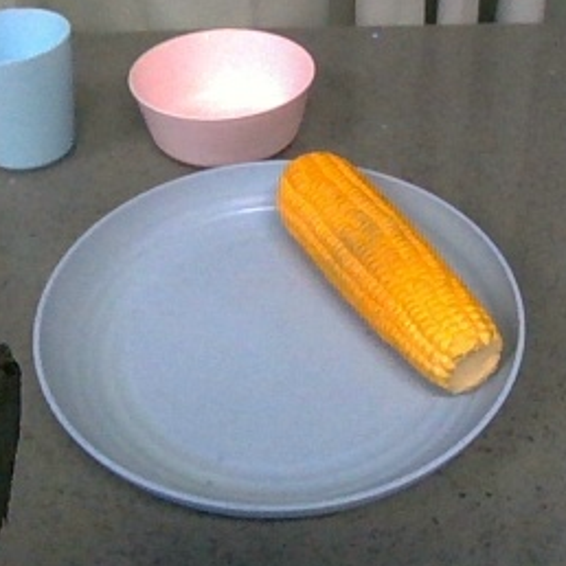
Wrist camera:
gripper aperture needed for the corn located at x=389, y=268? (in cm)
Looks like 4.8 centimeters.
